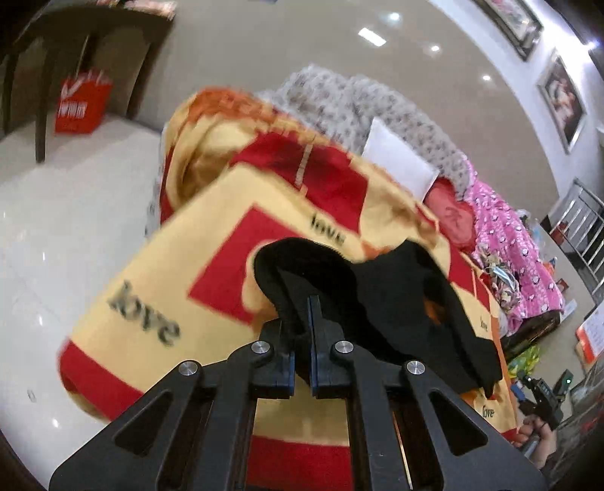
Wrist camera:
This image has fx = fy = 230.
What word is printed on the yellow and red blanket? The word "love" is printed on it in dark letters.
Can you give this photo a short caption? Gripper over a blanket-covered sofa
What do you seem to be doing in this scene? You seem to be handling a piece of black cloth, perhaps to pick it up or fold it.
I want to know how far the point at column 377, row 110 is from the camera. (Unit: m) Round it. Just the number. 0.88
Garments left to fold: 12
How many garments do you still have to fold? You still have 12 garments to fold.
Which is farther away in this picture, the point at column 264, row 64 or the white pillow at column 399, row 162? point at column 264, row 64
